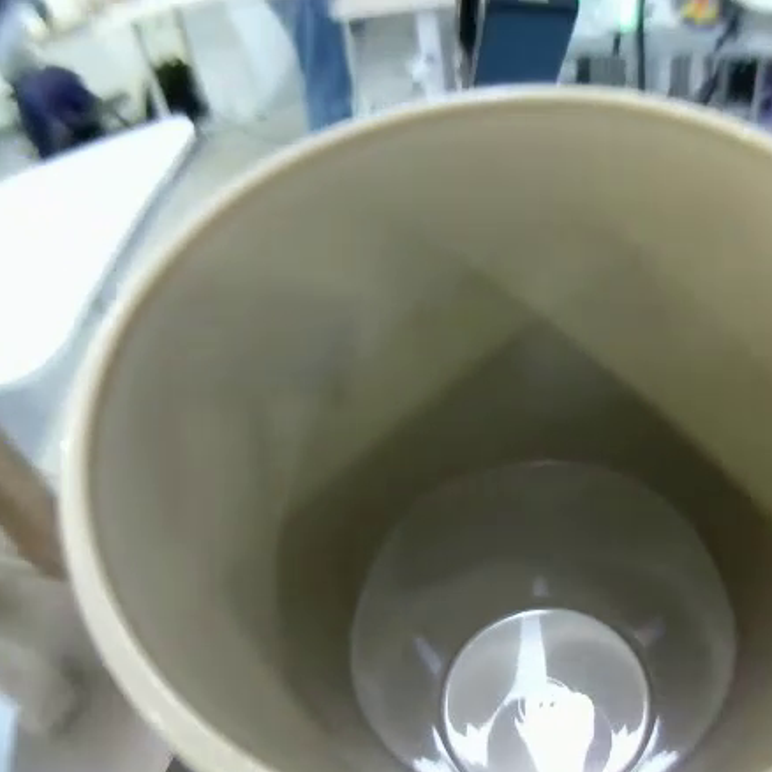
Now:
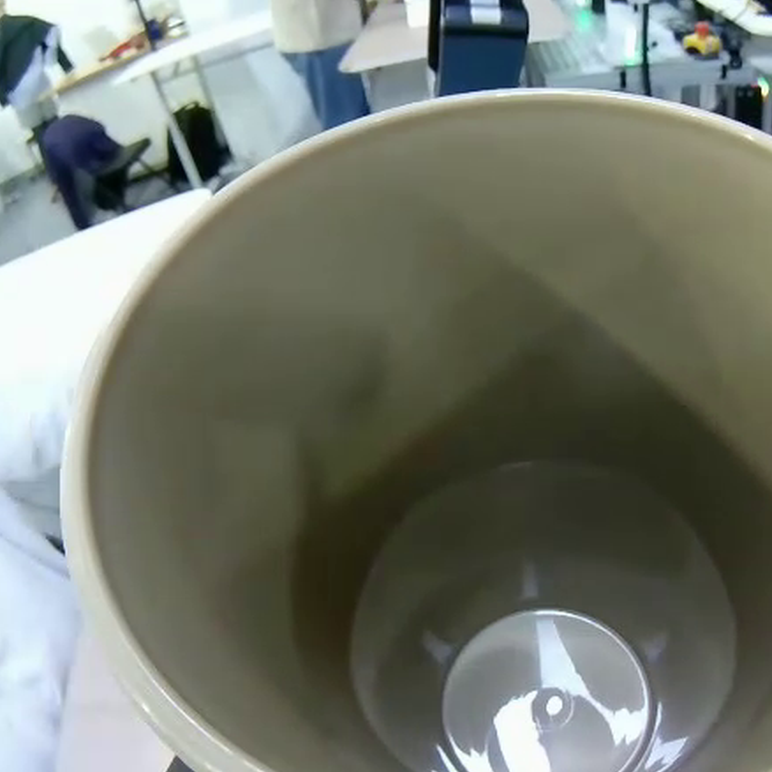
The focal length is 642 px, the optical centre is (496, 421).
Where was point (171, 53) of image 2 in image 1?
[153, 4]
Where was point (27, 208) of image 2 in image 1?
[2, 164]
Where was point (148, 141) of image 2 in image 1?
[126, 95]
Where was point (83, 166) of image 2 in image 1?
[59, 117]
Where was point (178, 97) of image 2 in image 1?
[159, 51]
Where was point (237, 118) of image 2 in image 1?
[217, 75]
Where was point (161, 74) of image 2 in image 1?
[142, 25]
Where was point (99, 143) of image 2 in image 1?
[76, 95]
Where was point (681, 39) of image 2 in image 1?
[678, 8]
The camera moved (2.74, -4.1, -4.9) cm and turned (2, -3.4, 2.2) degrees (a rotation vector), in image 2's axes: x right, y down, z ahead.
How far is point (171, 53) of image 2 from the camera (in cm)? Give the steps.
Same point in image 1: (153, 4)
Lens distortion: too large to triangulate
Depth by eye ~ 236.7 cm
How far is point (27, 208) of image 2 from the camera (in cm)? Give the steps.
Same point in image 1: (2, 164)
Lens distortion: too large to triangulate
Depth by eye ~ 394.9 cm
